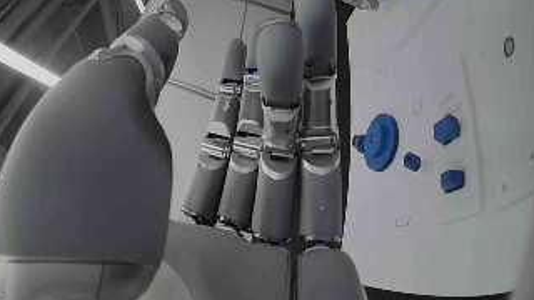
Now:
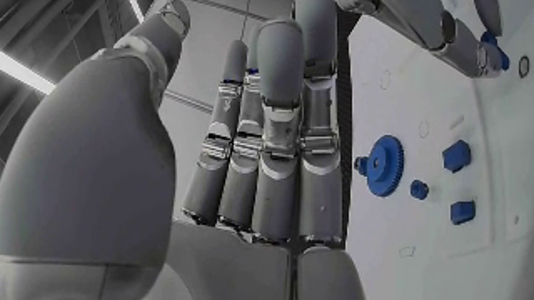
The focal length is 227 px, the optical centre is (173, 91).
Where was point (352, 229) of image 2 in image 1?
[351, 208]
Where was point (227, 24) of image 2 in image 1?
[228, 12]
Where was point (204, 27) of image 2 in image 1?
[205, 18]
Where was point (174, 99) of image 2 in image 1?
[178, 87]
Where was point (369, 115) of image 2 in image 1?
[366, 96]
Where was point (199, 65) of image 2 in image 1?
[201, 53]
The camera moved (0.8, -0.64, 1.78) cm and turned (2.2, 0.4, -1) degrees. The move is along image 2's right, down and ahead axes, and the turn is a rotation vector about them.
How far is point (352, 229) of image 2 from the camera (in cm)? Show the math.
Match in image 1: (351, 208)
Lens distortion: too large to triangulate
Depth by eye ≈ 23.3 cm
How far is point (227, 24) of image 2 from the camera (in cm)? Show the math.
Match in image 1: (228, 12)
Lens distortion: too large to triangulate
Depth by eye ≈ 185.3 cm
